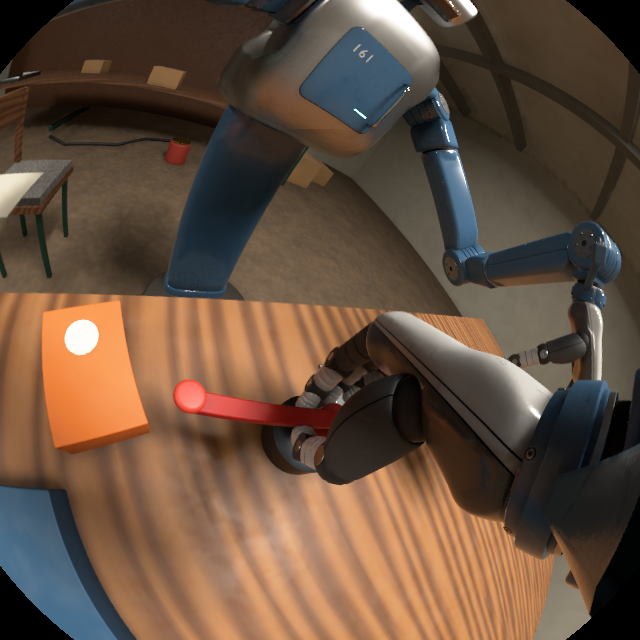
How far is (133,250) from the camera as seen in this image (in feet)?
3.893

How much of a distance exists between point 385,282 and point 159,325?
10.171 feet

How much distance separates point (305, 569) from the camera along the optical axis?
0.179m

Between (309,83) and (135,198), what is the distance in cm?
195.6

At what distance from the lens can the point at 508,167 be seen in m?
3.736

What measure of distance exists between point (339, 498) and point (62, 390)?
34.6 centimetres

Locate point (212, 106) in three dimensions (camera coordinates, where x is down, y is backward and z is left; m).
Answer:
(-4.089, -3.052, 2.059)

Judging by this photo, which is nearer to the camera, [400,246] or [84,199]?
[84,199]

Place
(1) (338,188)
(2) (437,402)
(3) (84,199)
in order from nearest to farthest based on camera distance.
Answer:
(2) (437,402) < (3) (84,199) < (1) (338,188)

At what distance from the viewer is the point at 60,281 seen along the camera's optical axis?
2.510 ft

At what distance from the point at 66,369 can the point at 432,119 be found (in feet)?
2.688

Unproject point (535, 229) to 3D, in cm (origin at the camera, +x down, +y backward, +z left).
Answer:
(-195.5, -352.8, -465.5)

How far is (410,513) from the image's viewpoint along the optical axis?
0.305 metres

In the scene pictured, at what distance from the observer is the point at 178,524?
15.2 cm

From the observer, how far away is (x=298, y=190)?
344.4 cm

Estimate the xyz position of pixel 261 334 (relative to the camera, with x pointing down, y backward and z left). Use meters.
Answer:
(0.022, -0.367, 0.090)

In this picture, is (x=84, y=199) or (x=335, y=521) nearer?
(x=335, y=521)

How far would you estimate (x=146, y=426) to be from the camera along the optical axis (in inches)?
6.64

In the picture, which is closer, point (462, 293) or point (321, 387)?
point (321, 387)

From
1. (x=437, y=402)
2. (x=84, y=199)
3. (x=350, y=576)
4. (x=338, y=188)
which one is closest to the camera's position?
(x=437, y=402)

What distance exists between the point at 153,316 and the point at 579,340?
1.896 feet

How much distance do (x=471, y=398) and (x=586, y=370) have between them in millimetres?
333

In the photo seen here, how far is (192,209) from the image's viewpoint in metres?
0.643
